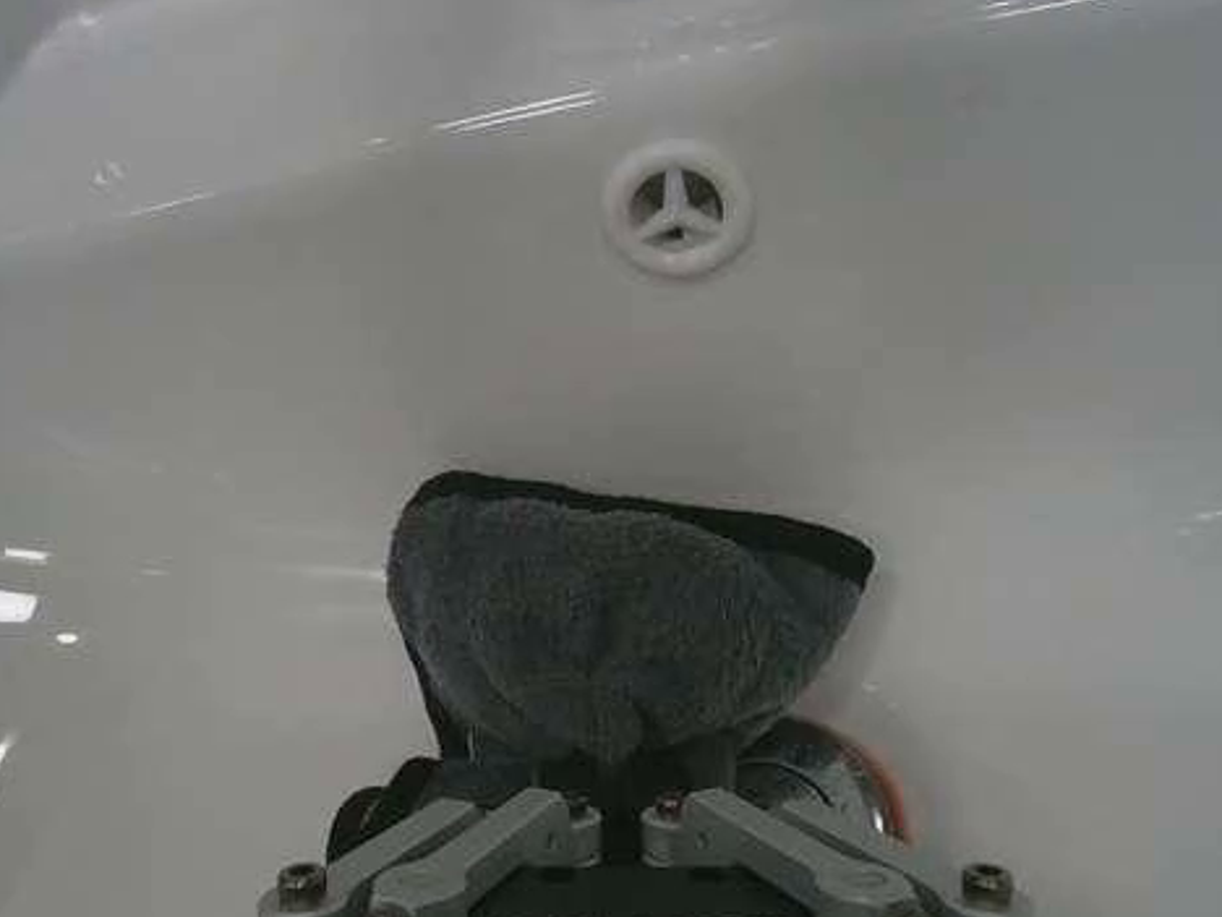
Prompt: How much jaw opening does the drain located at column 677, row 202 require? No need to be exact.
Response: 3 cm

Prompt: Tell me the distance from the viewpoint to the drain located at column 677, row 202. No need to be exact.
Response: 20 cm

